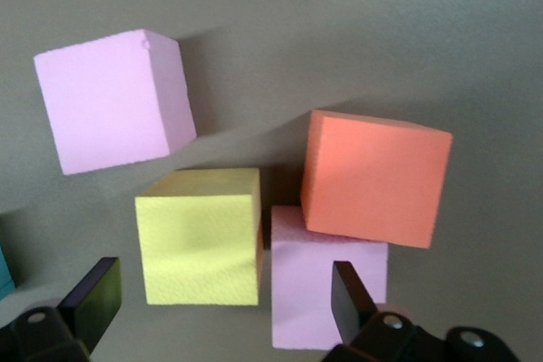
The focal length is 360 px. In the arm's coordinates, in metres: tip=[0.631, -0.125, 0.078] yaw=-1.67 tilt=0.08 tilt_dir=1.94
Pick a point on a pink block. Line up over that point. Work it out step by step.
Pink block: at (113, 90)
Going straight down, the gripper lands at: (232, 259)
Gap right in the image: about -0.058 m
Gap up in the image: about 0.087 m
Image right, in the arm's axes = (cos(yaw), sin(yaw)) = (cos(-1.67), sin(-1.67)) = (-0.099, -0.995)
Image up, in the arm's axes = (-sin(yaw), cos(yaw)) = (0.995, -0.099)
Move = gap right * image right + gap up * image up = -0.058 * (-0.099, -0.995) + 0.087 * (0.995, -0.099) = (0.092, 0.049) m
Goal = tip + move = (0.631, -0.125) + (0.092, 0.049) = (0.723, -0.076) m
Length of the move = sqrt(0.092^2 + 0.049^2) = 0.104 m
Lined up to begin with (within 0.02 m)? 0.104 >= 0.02, so no
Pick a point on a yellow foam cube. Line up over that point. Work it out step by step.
Yellow foam cube: at (197, 215)
Going straight down, the gripper lands at: (232, 259)
Gap right in the image: about -0.017 m
Gap up in the image: about 0.023 m
Image right, in the arm's axes = (cos(yaw), sin(yaw)) = (cos(-1.67), sin(-1.67)) = (-0.099, -0.995)
Image up, in the arm's axes = (-sin(yaw), cos(yaw)) = (0.995, -0.099)
Move = gap right * image right + gap up * image up = -0.017 * (-0.099, -0.995) + 0.023 * (0.995, -0.099) = (0.025, 0.015) m
Goal = tip + move = (0.631, -0.125) + (0.025, 0.015) = (0.656, -0.110) m
Length of the move = sqrt(0.025^2 + 0.015^2) = 0.029 m
Lined up to begin with (within 0.02 m)? 0.029 >= 0.02, so no
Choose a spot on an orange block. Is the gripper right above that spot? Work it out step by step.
Orange block: at (374, 171)
Going straight down, the gripper lands at: (232, 259)
Gap right in the image: about 0.071 m
Gap up in the image: about 0.045 m
Image right, in the arm's axes = (cos(yaw), sin(yaw)) = (cos(-1.67), sin(-1.67)) = (-0.099, -0.995)
Image up, in the arm's axes = (-sin(yaw), cos(yaw)) = (0.995, -0.099)
Move = gap right * image right + gap up * image up = 0.071 * (-0.099, -0.995) + 0.045 * (0.995, -0.099) = (0.038, -0.075) m
Goal = tip + move = (0.631, -0.125) + (0.038, -0.075) = (0.669, -0.200) m
Length of the move = sqrt(0.038^2 + (-0.075)^2) = 0.084 m
Lined up (within 0.02 m)? 0.084 >= 0.02, so no
